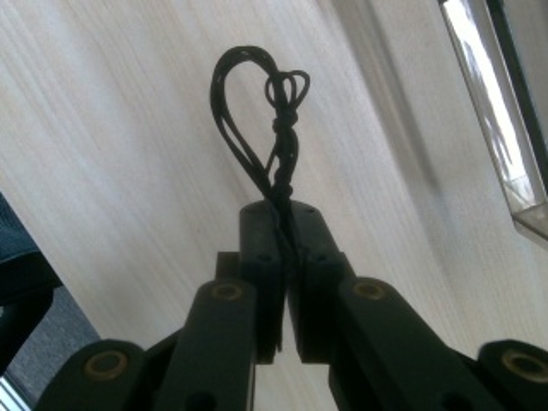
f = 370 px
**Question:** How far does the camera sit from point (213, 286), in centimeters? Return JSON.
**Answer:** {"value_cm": 7.3}

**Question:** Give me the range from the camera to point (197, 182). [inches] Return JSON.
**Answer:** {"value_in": 6.1}

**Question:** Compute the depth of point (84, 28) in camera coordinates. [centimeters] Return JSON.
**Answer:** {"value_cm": 13.9}

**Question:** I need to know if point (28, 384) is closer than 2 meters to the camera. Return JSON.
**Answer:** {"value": true}

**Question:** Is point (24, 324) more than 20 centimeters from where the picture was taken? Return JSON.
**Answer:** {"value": true}

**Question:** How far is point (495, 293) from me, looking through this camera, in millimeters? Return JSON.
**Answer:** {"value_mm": 172}

